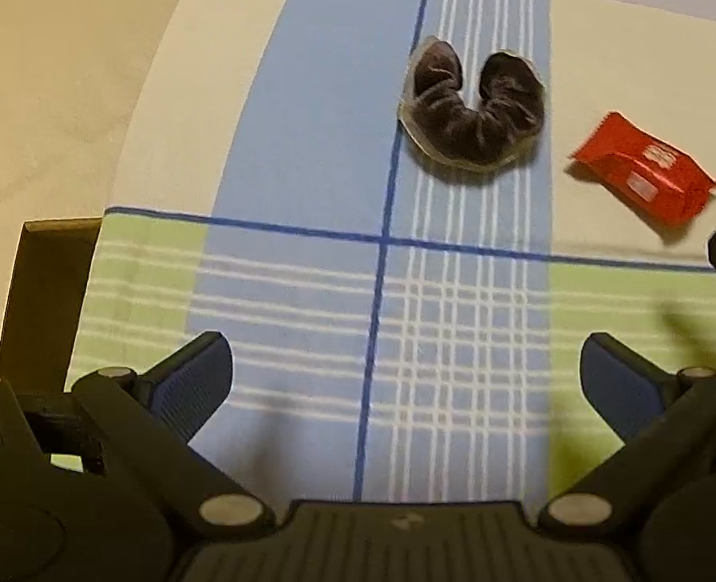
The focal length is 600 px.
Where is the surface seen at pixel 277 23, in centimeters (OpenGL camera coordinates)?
(-4.4, 13.7, -28.7)

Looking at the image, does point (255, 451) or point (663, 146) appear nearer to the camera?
point (255, 451)

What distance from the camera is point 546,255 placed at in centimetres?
24.4

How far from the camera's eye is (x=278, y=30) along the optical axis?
0.935 feet

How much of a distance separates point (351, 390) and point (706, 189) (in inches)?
7.04

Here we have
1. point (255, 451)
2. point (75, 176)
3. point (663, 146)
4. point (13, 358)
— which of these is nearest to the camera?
point (255, 451)

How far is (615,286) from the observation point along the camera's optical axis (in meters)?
0.239

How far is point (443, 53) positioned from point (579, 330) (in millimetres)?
129

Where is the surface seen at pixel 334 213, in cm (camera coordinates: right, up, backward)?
(-1.0, 3.3, -25.0)

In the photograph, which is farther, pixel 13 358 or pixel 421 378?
pixel 13 358

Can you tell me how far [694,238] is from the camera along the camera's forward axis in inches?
9.68

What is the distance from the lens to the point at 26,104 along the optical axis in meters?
0.607

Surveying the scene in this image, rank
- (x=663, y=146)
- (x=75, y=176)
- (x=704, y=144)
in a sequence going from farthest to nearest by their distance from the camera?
(x=75, y=176) > (x=704, y=144) > (x=663, y=146)

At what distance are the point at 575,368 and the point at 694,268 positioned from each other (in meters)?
0.078

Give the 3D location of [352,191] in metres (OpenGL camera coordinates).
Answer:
(-0.003, 0.043, -0.254)

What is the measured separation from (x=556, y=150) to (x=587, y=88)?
0.151 ft

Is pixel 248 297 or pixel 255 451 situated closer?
pixel 255 451

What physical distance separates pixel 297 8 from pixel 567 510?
11.53 inches

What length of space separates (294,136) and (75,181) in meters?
0.410

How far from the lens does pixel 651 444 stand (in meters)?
0.075

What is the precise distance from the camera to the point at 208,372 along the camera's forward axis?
0.130 meters

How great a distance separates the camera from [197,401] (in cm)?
12.5

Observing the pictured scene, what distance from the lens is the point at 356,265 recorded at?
0.243 metres
